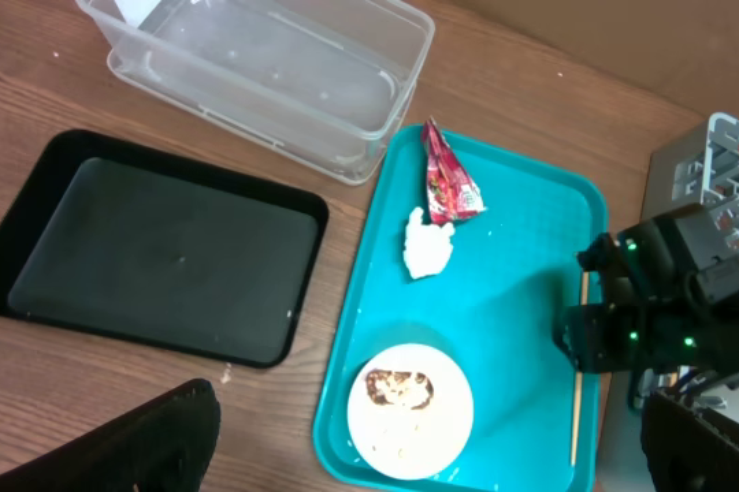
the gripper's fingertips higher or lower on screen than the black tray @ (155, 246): lower
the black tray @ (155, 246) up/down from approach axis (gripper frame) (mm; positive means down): 123
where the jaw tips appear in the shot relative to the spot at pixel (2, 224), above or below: below
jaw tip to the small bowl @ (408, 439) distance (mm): 374
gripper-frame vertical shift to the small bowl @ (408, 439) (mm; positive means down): 289
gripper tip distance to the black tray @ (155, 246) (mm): 450
